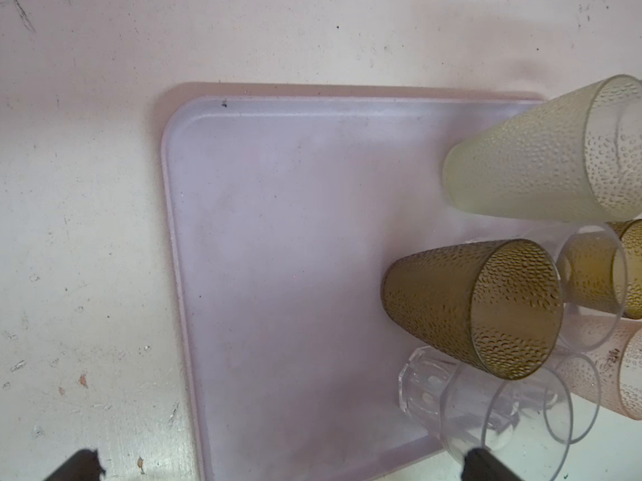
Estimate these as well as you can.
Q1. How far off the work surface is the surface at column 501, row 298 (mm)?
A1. 92 millimeters.

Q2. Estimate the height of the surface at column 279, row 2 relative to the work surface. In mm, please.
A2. 0 millimeters.

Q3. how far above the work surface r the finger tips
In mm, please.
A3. 161 millimeters.

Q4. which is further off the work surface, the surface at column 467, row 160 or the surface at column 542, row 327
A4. The surface at column 542, row 327.

